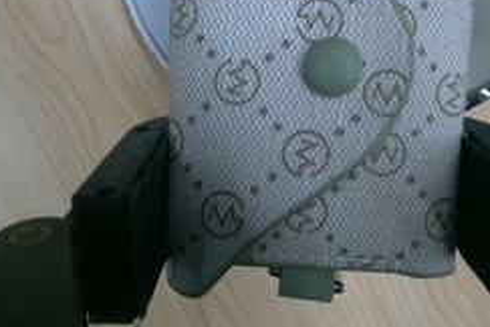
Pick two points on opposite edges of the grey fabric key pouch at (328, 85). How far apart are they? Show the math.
True span: about 5.5 cm
Edges: (172, 85), (464, 85)
Apparent span = 464 - 172 = 292 px
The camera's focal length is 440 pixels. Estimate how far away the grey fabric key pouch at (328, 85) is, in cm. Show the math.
Distance from the camera = focal length * true span / apparent span = 440 * 5.5 / 292 = 8.3 cm
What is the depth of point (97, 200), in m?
0.065
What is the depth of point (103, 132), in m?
0.190
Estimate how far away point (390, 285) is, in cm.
24.4
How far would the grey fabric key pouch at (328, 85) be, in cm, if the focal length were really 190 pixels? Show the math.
Distance from the camera = focal length * true span / apparent span = 190 * 5.5 / 292 = 3.6 cm
